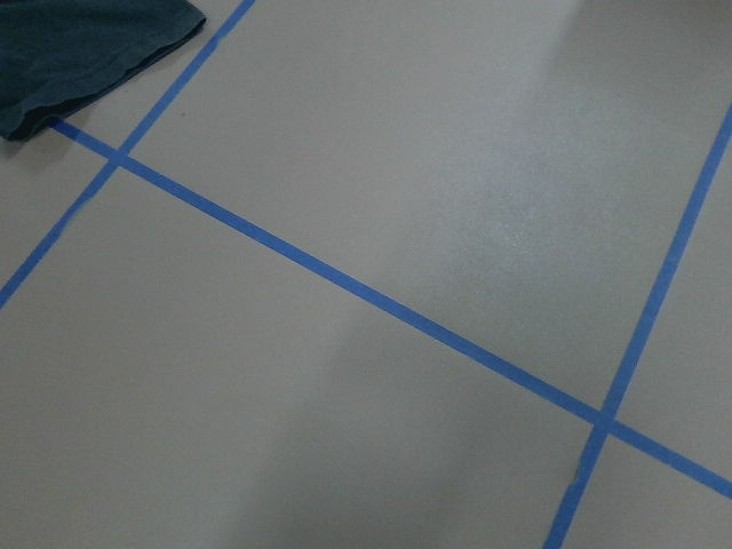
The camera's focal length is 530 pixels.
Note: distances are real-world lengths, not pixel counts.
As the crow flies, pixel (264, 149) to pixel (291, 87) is 0.06 metres.
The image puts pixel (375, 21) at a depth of 0.46 metres.
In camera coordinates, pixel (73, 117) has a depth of 0.43 metres.
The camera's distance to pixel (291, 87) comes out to 0.44 metres.
